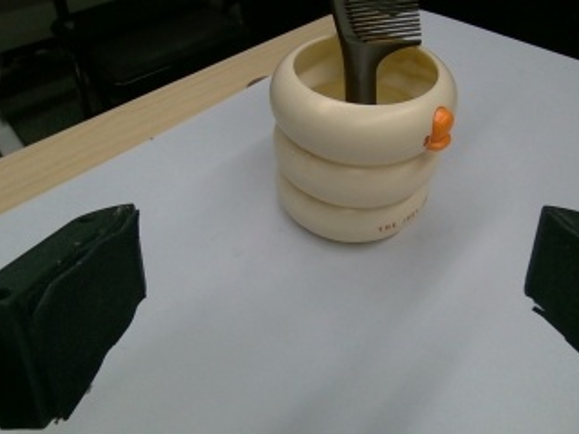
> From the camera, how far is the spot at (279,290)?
0.231 meters.
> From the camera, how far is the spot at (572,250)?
0.076 meters.
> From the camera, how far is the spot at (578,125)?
0.335 meters.
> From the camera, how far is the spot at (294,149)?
0.215 meters.
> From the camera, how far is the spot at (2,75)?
1.573 meters.
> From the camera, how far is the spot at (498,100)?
0.363 meters.
